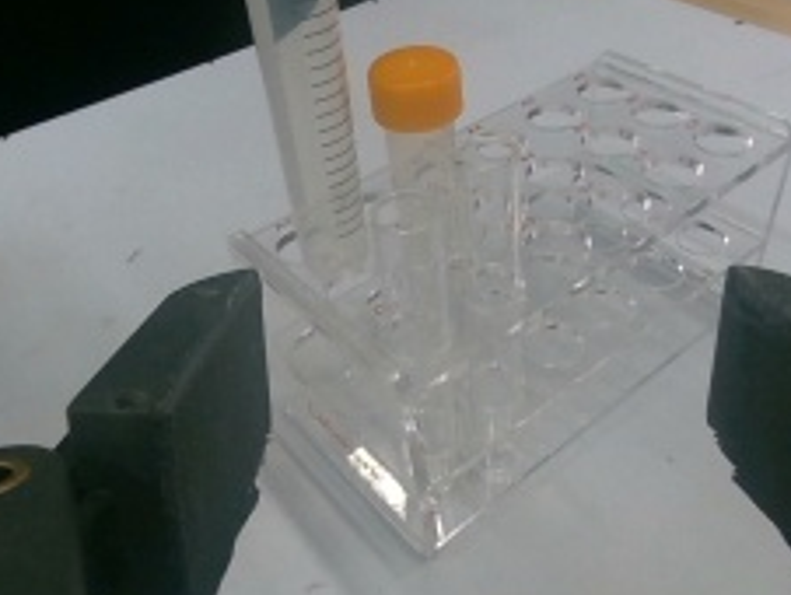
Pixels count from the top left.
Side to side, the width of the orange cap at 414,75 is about 1.9 centimetres.
